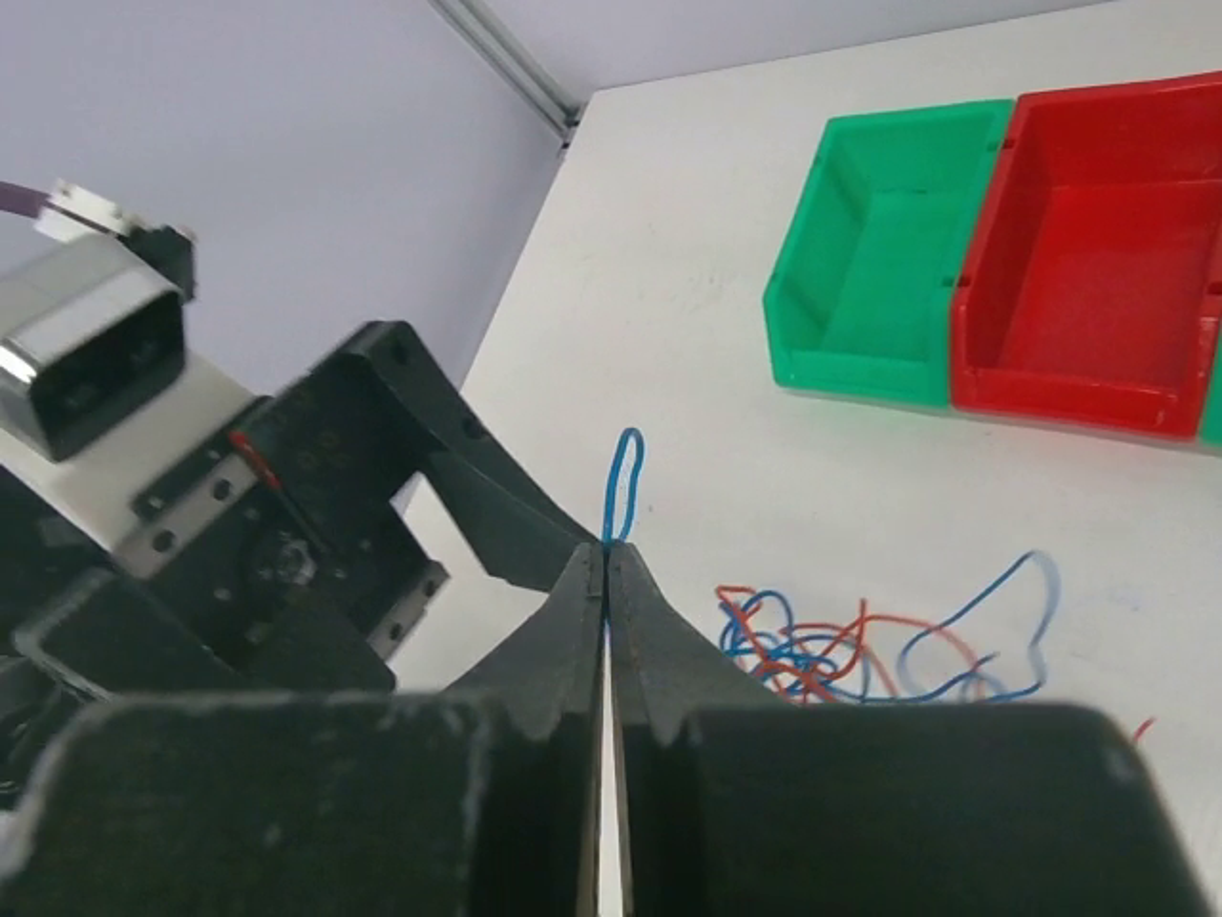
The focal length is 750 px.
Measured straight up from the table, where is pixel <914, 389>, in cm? 3.4
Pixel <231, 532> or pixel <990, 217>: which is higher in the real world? pixel <231, 532>
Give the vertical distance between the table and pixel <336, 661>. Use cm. 32.7
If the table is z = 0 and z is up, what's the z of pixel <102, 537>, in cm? 39.4
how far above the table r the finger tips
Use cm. 34.9
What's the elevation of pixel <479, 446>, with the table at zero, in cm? 31.4
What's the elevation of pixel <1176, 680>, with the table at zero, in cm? 0.0
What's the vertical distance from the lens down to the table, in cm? 46.5
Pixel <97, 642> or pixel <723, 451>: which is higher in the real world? pixel <97, 642>
